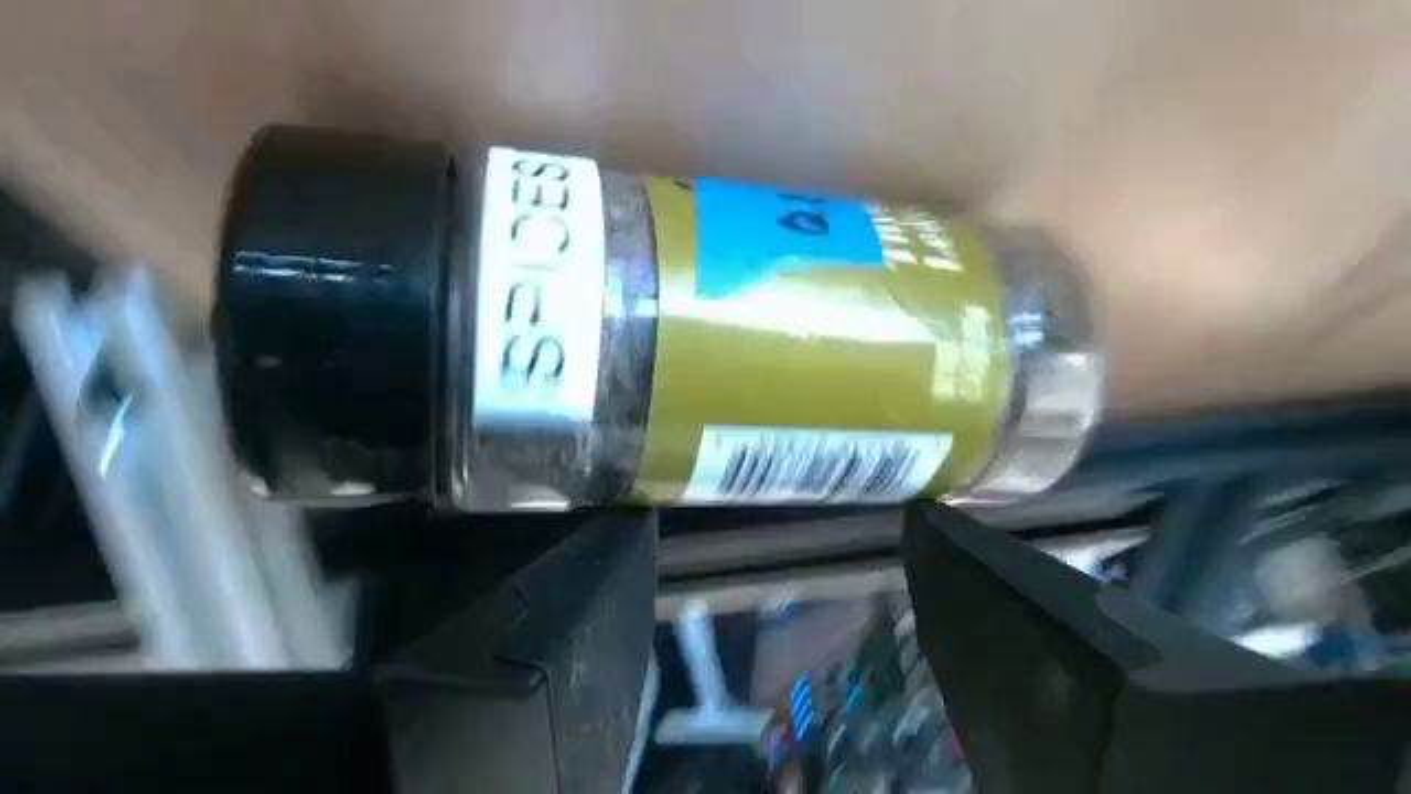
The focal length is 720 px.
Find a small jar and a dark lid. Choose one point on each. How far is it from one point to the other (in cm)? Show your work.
Small jar: pixel (536, 331), depth: about 7.6 cm
Dark lid: pixel (340, 210), depth: about 7.2 cm
Gap in the image plane: about 2.3 cm
Depth gap = 7.6 - 7.2 = 0.4 cm
Straight-line distance = sqrt(gap in the image plane^2 + depth gap^2) = sqrt(2.3^2 + 0.4^2) = 2.3 cm
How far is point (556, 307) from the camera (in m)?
0.08
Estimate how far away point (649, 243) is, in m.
0.08
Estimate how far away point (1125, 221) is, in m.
0.12
